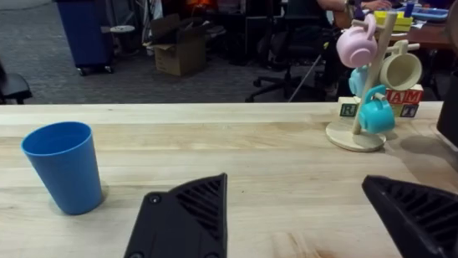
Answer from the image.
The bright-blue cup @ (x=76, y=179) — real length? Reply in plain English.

0.117 m, roughly.

